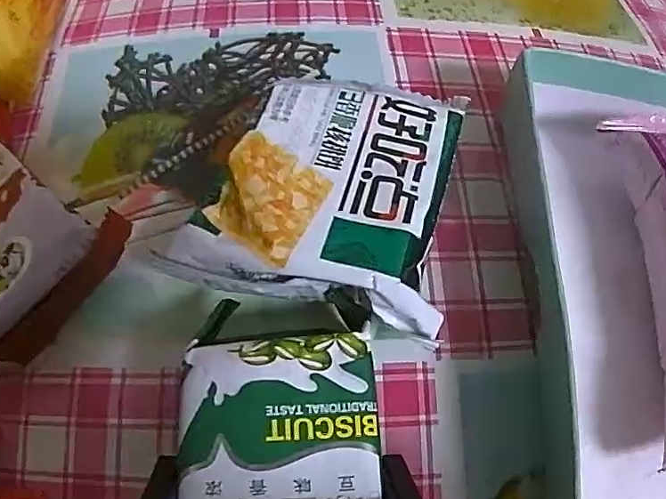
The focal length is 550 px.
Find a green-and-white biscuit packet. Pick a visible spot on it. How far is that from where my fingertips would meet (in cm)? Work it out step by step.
Where the fingertips would meet: pixel (278, 476), depth: about 12.9 cm
Green-and-white biscuit packet: pixel (281, 487), depth: about 10.1 cm
Forward = object depth - fingertip depth = 10.1 - 12.9 = -2.8 cm
Right of the fingertips: about 0.0 cm
Down from the fingertips: about -0.6 cm
Total distance = sqrt(forward^2 + right^2 + down^2) = sqrt((-2.8)^2 + 0.0^2 + (-0.6)^2) = 2.9 cm
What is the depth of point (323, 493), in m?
0.10
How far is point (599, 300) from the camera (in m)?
0.13
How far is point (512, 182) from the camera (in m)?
0.15
